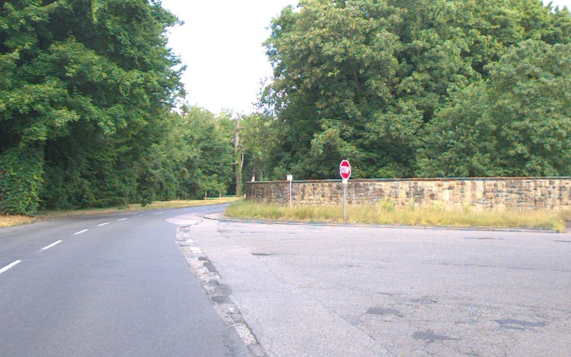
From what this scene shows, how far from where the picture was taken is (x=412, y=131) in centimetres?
5513

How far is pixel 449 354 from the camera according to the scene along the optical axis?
271 inches

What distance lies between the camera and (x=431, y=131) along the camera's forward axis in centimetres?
5127

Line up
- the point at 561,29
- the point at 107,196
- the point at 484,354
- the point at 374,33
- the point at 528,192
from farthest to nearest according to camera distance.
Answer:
the point at 561,29, the point at 374,33, the point at 107,196, the point at 528,192, the point at 484,354

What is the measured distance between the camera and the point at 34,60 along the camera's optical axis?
3682cm

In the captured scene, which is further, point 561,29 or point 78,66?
point 561,29

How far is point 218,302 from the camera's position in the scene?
9.60 metres

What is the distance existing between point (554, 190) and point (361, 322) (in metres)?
33.2

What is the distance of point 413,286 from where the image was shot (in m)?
11.4

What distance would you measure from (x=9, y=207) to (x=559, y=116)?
3519 cm

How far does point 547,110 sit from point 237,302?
44.5m

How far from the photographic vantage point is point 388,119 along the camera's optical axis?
184 ft

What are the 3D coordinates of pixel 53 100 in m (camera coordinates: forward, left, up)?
(33.25, 10.53, 3.36)

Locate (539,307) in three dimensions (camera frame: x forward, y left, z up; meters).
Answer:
(9.96, -3.51, -1.70)

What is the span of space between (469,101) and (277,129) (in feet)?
55.2

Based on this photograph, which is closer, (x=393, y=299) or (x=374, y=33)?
(x=393, y=299)

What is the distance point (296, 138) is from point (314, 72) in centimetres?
694

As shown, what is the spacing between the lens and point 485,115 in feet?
163

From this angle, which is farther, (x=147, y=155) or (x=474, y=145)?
(x=147, y=155)

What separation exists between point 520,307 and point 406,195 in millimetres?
32499

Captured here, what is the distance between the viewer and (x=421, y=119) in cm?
5631

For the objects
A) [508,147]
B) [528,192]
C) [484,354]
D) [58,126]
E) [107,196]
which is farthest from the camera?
[107,196]

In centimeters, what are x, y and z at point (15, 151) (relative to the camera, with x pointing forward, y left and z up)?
(3323, 1222, 119)
